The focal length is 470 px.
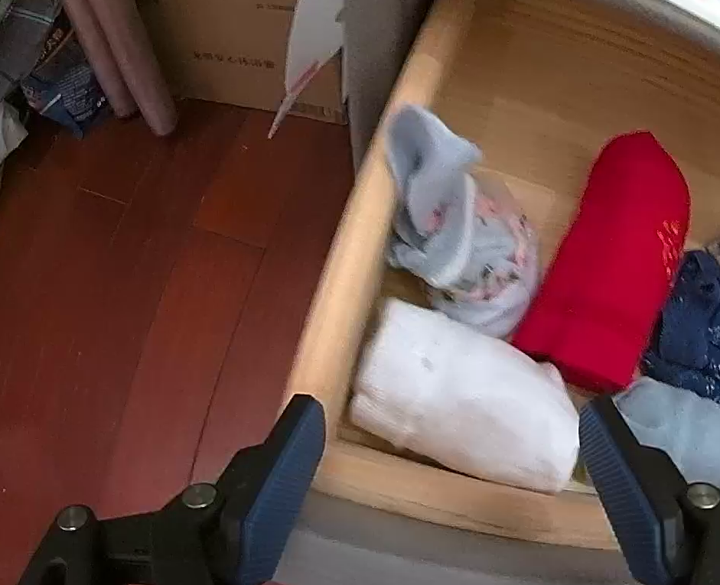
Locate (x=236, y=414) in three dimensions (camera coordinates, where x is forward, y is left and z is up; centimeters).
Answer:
(51.7, 14.5, -13.8)

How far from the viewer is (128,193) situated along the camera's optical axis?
1.970ft

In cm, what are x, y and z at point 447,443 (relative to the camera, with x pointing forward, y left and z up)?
(17.0, -3.2, -5.7)

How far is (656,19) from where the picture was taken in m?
0.113

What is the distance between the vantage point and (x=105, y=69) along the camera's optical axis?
1.645ft

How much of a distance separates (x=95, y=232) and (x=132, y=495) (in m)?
0.351

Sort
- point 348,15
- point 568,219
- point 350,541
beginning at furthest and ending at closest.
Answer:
point 568,219
point 348,15
point 350,541

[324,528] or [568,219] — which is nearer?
[324,528]

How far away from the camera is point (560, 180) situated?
0.239m

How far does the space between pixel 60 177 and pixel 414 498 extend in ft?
2.415

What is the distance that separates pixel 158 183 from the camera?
601mm

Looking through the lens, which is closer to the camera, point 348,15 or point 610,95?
point 348,15

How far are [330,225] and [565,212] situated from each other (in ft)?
1.222

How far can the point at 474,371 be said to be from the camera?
0.172 meters

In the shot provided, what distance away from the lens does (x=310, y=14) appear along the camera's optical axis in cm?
19.3

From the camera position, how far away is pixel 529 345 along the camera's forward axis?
0.199 metres

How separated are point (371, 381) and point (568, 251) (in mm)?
109

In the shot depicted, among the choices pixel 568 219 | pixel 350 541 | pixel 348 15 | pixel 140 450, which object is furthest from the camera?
pixel 140 450

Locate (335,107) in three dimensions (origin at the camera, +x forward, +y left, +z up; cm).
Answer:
(58.0, 3.8, 23.8)

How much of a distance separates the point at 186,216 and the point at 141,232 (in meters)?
0.070

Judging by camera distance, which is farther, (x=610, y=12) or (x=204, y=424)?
(x=204, y=424)

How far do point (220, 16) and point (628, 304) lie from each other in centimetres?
50.3

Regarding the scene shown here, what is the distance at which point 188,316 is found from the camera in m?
0.550
